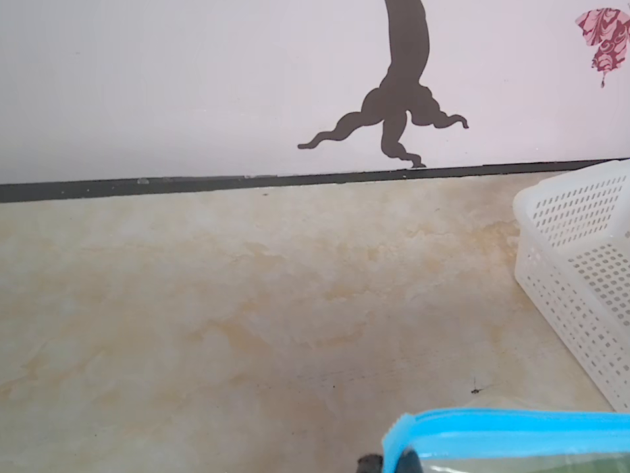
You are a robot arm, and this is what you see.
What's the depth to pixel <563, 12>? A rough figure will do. 0.53 m, roughly.
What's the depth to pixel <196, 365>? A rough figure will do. 0.43 m, roughly.
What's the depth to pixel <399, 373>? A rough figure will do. 0.43 m, roughly.
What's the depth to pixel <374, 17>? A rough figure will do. 0.50 m, roughly.
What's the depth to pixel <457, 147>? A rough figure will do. 0.65 m, roughly.
